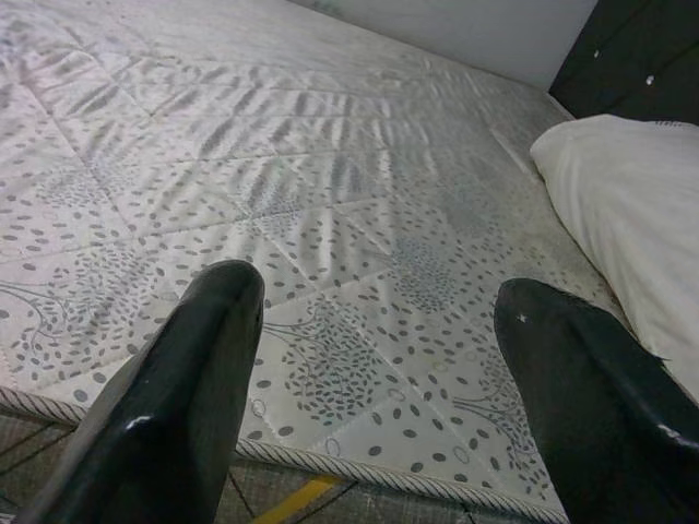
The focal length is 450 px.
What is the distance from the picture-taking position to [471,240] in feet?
1.572

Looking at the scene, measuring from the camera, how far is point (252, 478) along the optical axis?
22.7 centimetres

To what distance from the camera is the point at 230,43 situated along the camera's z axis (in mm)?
746

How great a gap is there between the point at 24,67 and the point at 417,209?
0.445 m

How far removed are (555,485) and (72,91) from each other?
1.793 feet

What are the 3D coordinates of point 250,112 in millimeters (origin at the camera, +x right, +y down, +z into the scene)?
(-131, -187, 549)

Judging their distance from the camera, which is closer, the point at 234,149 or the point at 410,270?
the point at 410,270

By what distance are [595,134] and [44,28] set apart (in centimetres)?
75.7

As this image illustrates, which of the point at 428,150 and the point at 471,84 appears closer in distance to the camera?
the point at 428,150

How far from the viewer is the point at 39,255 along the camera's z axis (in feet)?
0.916

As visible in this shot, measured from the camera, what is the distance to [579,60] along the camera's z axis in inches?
46.38

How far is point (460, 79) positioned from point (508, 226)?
0.691 m

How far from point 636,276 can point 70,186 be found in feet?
1.651

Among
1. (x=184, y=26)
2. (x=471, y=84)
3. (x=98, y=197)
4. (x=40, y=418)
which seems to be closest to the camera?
(x=40, y=418)

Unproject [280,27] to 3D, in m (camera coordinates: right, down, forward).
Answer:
(-0.162, -0.503, 0.939)

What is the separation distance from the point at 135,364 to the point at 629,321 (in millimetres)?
480

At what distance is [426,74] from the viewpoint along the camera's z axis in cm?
102.5

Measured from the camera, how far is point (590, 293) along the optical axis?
0.492m

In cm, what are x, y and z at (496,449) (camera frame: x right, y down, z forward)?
(8.7, 11.6, 27.7)

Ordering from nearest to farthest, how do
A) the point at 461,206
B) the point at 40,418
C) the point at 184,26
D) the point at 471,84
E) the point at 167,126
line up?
the point at 40,418, the point at 167,126, the point at 461,206, the point at 184,26, the point at 471,84

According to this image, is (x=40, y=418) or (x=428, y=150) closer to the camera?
(x=40, y=418)

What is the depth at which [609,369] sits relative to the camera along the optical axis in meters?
0.064

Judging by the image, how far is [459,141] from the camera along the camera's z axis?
731 mm
